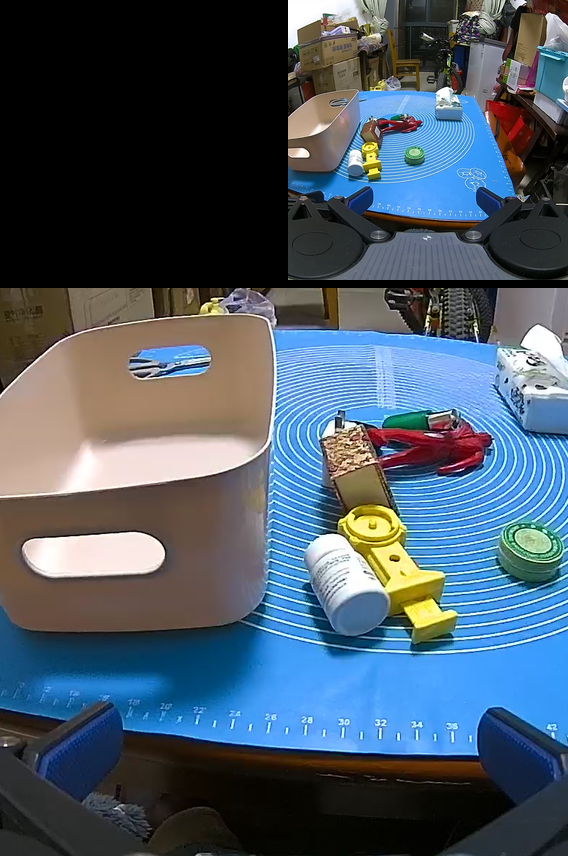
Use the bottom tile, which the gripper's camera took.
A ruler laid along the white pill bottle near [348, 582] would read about 0.068 m.
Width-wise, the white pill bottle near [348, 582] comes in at 0.036 m.
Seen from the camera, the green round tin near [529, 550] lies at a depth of 0.362 m.
